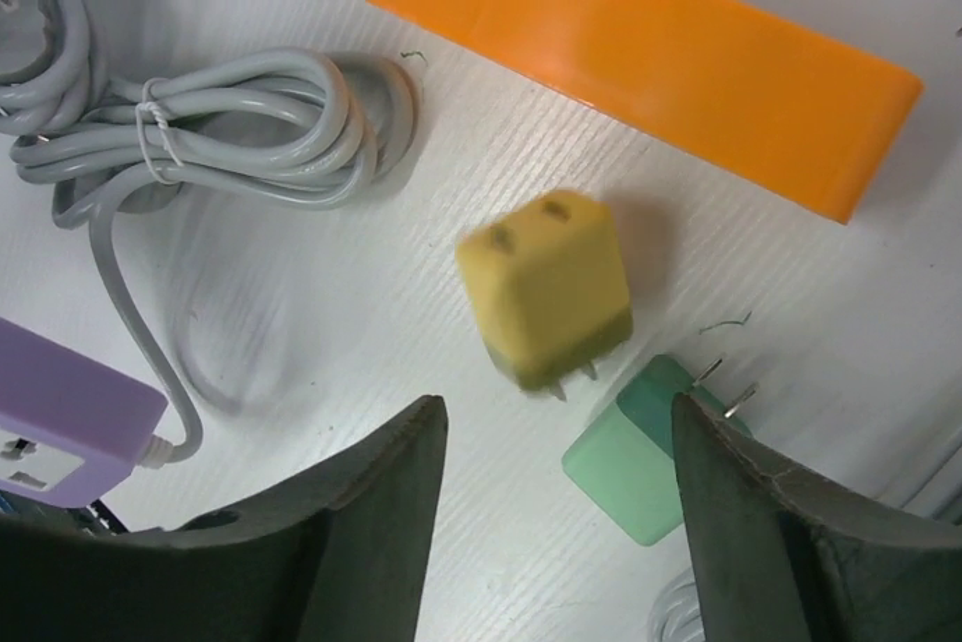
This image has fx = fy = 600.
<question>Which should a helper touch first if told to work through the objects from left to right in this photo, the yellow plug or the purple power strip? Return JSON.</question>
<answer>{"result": "the purple power strip"}</answer>
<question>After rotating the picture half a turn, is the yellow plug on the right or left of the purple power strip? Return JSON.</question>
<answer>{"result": "left"}</answer>
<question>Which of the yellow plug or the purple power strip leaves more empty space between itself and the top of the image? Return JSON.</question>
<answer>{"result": "the purple power strip"}</answer>
